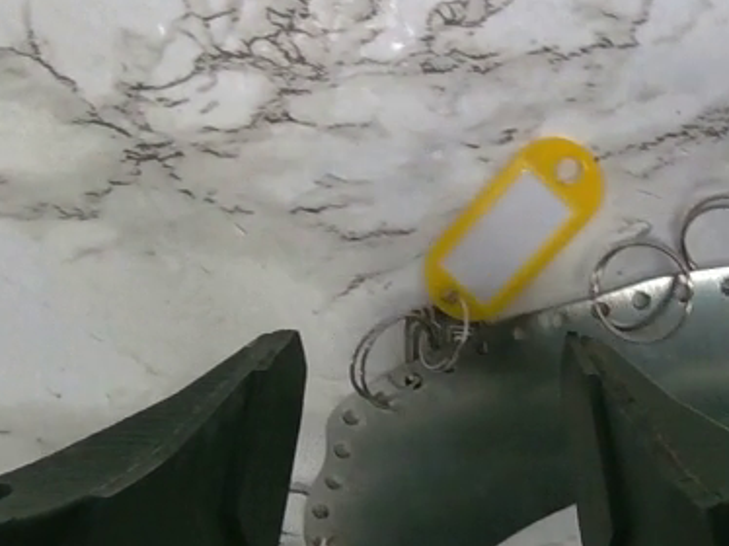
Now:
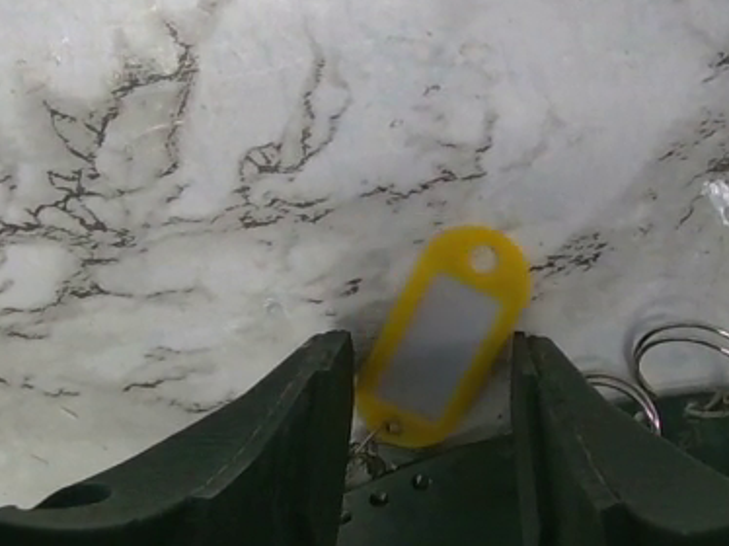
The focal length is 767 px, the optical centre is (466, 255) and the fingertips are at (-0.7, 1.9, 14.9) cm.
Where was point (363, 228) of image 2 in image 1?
[526, 82]
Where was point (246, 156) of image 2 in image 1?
[436, 9]
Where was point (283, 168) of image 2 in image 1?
[466, 23]
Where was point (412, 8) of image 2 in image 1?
out of view
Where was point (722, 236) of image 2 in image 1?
out of view
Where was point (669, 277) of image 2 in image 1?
out of view
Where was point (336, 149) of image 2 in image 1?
[513, 10]
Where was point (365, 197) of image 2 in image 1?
[531, 55]
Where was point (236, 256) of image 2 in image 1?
[412, 98]
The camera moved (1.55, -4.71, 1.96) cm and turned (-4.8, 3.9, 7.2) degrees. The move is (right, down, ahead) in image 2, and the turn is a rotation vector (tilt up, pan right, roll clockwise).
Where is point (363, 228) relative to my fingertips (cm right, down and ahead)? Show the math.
In image 1: (526, 82)
Lens distortion: small
Corrected for the turn = (526, 82) rotated by (4.8, -3.9, -7.2) degrees = (448, 11)
Disparity in y = 11 - 228 = -217 px
Pixels from centre = 11 - 255 = -244 px
Depth = (focal length × move down - pixels from centre × move ahead) / disparity = (767 × (-4.71) - (-244) × 1.96) / (-217) = (-3612.57 - (-478.24)) / (-217) = -3134.33 / (-217) = 14.4 cm
Right of the camera = (x - centre x) × depth / focal length = (363 - 466) × 14.4 / 767 = -1.9 cm
Down from the camera = (y - centre y) × depth / focal length = (228 - 255) × 14.4 / 767 = -0.5 cm
From the fingertips = (right, down, depth) - fingertips = (-1.9, -0.5, 14.4) - (-0.7, 1.9, 14.9) = (-1.2, -2.4, -0.5) cm
Between the fingers? no
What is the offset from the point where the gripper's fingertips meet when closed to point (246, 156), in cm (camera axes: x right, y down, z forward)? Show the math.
In image 1: (436, 9)
Lens distortion: small
Corrected for the turn = (436, 9) rotated by (4.8, -3.9, -7.2) degrees = (346, -56)
Disparity in y = -56 - 156 = -212 px
Pixels from centre = -56 - 255 = -311 px
Depth = (focal length × move down - pixels from centre × move ahead) / disparity = (767 × (-4.71) - (-311) × 1.96) / (-212) = (-3612.57 - (-609.56)) / (-212) = -3003.01 / (-212) = 14.2 cm
Right of the camera = (x - centre x) × depth / focal length = (246 - 466) × 14.2 / 767 = -4.1 cm
Down from the camera = (y - centre y) × depth / focal length = (156 - 255) × 14.2 / 767 = -1.8 cm
From the fingertips = (right, down, depth) - fingertips = (-4.1, -1.8, 14.2) - (-0.7, 1.9, 14.9) = (-3.4, -3.7, -0.7) cm
Between the fingers? no
